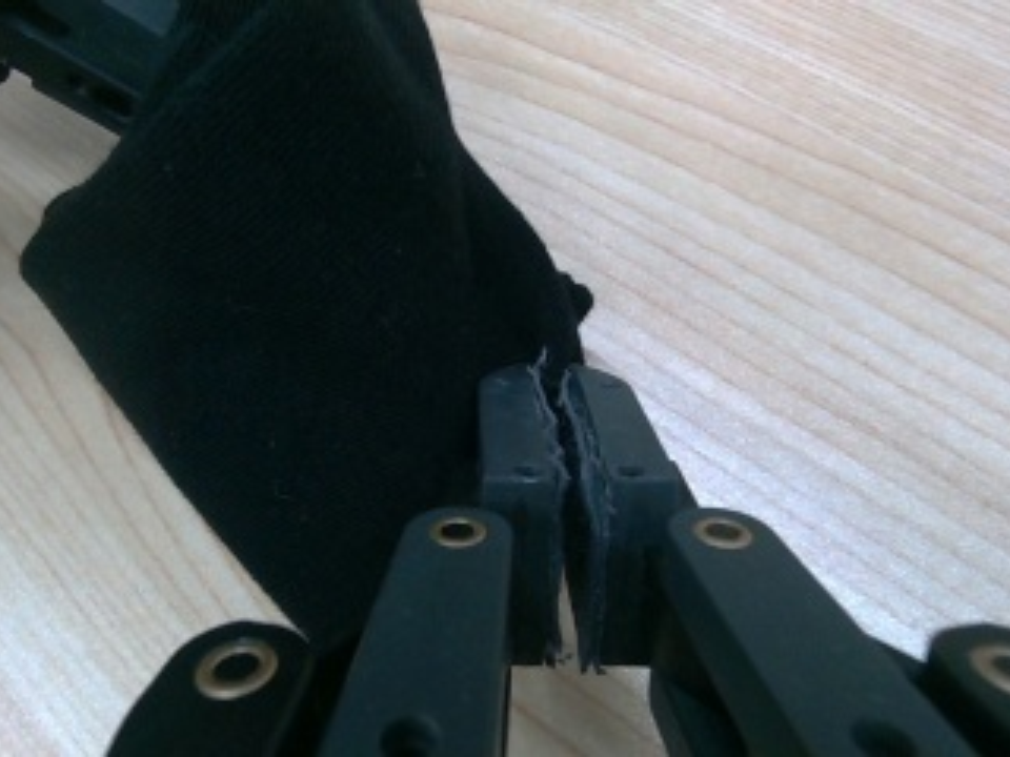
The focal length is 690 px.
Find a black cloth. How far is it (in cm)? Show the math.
Pixel: (291, 275)
Edge pixels: (165, 68), (461, 466)
Size in pixels = √((461 − 165)² + (466 − 68)²) = 496 px
True size ≈ 5.9 cm
Depth = focal length × true size / size in pixels = 690 × 5.9 / 496 = 8.2 cm
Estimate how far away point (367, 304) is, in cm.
8.7
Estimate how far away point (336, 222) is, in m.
0.083
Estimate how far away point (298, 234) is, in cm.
8.2
